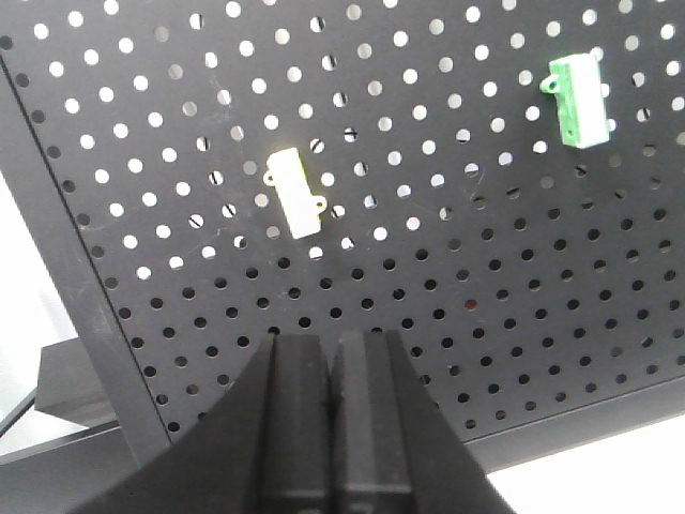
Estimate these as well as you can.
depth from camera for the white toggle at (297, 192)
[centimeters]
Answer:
22.0 cm.
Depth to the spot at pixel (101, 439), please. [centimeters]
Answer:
29.8 cm.
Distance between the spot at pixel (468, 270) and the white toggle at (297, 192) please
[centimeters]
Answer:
9.1 cm.
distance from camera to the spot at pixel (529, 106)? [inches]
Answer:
9.1 in.
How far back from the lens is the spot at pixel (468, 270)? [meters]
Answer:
0.249 m.
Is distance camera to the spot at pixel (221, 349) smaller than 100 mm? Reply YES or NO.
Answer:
NO.
